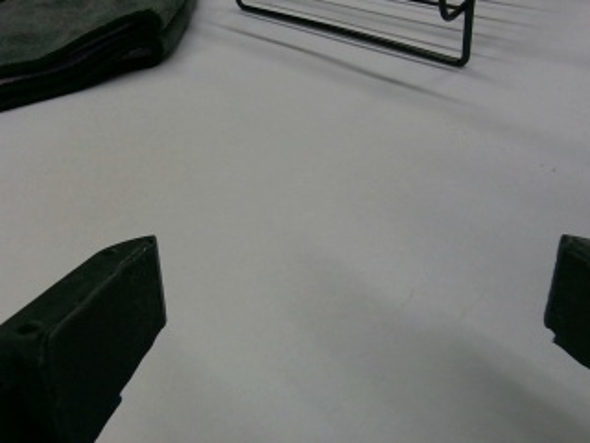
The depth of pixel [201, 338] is 15.3 cm.
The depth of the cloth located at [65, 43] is 29.0 cm.
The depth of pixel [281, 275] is 16.0 cm.
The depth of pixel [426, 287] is 14.2 cm.
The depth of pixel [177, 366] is 14.8 cm.
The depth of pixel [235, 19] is 31.6 cm.
